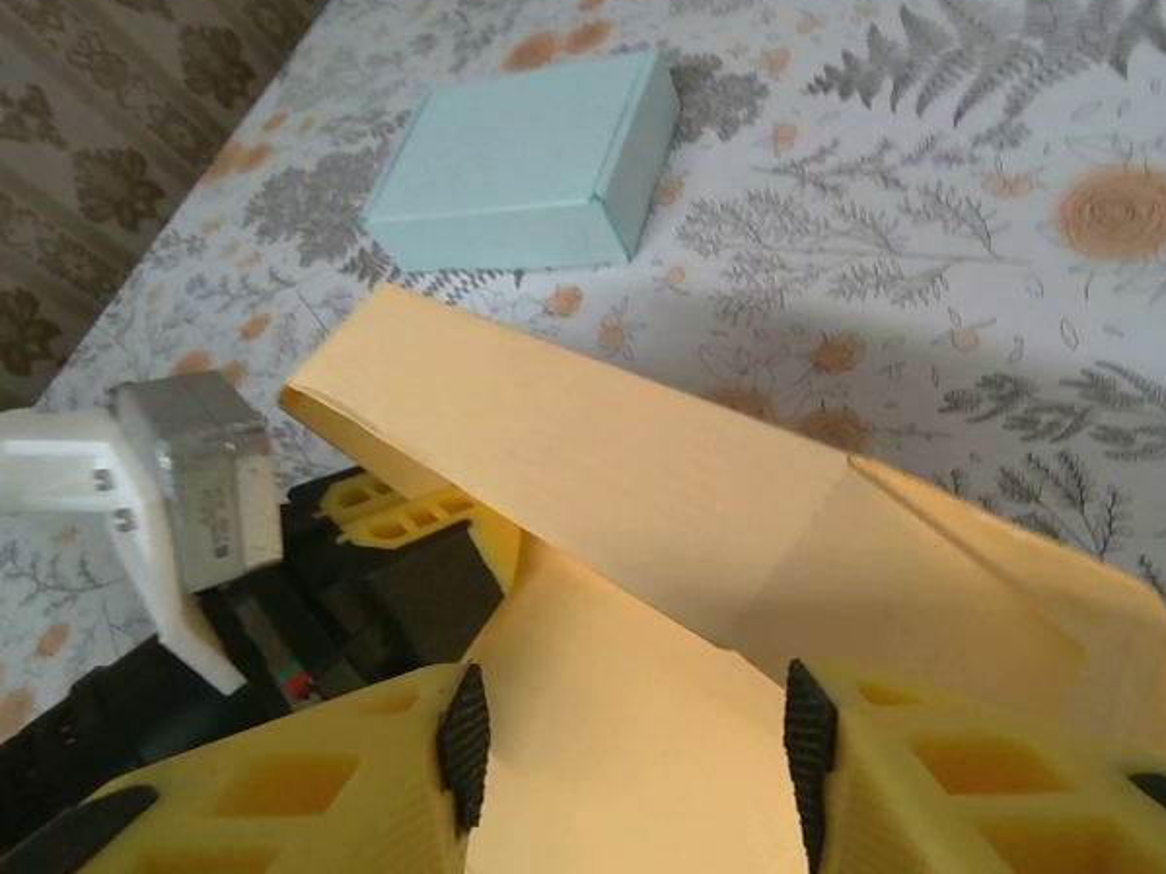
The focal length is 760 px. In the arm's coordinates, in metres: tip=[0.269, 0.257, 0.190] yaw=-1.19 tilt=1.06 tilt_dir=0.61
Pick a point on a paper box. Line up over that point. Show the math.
Paper box: pixel (775, 547)
Going straight down, the gripper lands at: (860, 810)
Error right in the picture ≈ 0.013 m, after correcting for the viewing angle (in raw pixels, the point is left of the landing spot)
Error up in the picture ≈ 0.028 m
Picture right, in the arm's axes = (cos(yaw), sin(yaw)) = (cos(-1.19), sin(-1.19)) = (0.372, -0.928)
Picture up, in the arm's axes = (-sin(yaw), cos(yaw)) = (0.928, 0.372)
Move = error right * picture right + error up * picture up = 0.013 * (0.372, -0.928) + 0.028 * (0.928, 0.372) = (0.031, -0.002) m
Goal = tip + move = (0.269, 0.257) + (0.031, -0.002) = (0.300, 0.255) m
Distance to move = sqrt(0.031^2 + (-0.002)^2) = 0.031 m
Lined up before moving (within 0.02 m)? 0.031 >= 0.02, so no
